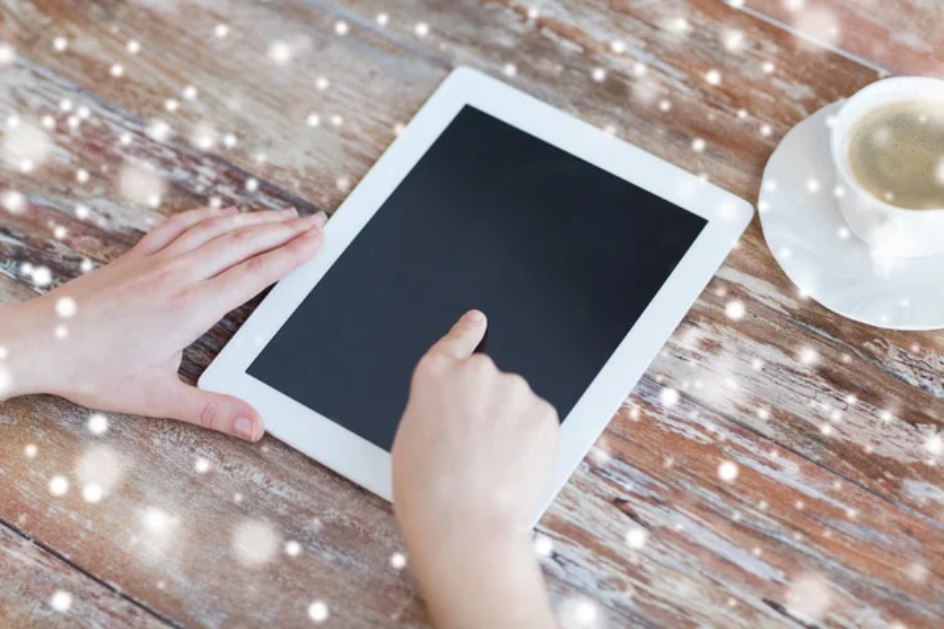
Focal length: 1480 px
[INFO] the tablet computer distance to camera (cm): 76.6
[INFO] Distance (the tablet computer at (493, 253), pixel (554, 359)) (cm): 6.8
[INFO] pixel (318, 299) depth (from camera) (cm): 76.1
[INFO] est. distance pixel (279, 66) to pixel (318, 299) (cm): 15.3
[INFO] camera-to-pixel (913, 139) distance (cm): 72.6
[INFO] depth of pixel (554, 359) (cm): 73.7
